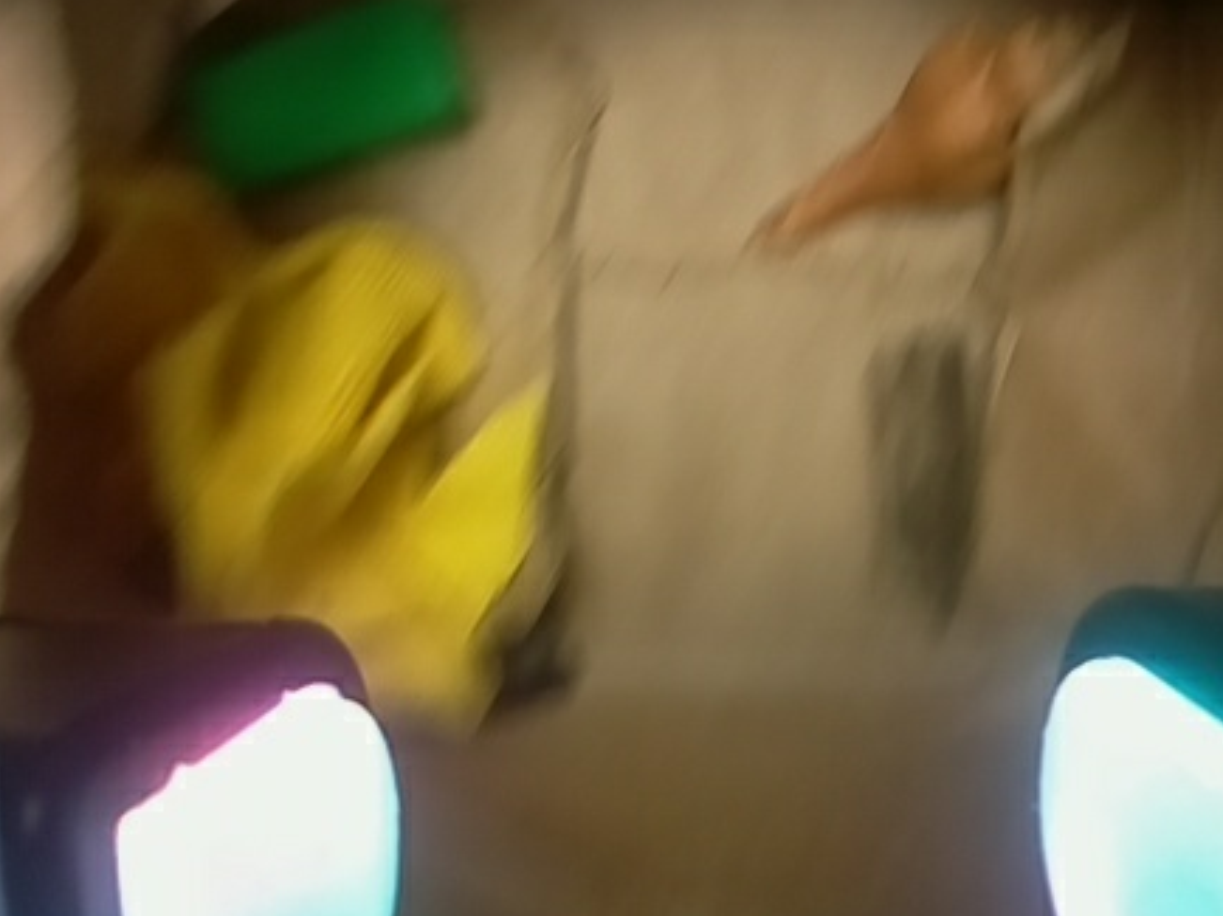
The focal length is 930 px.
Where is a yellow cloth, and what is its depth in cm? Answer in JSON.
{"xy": [317, 505], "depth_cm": 18.1}
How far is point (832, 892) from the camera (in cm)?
22.9
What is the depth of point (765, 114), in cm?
22.9
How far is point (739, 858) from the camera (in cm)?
23.0
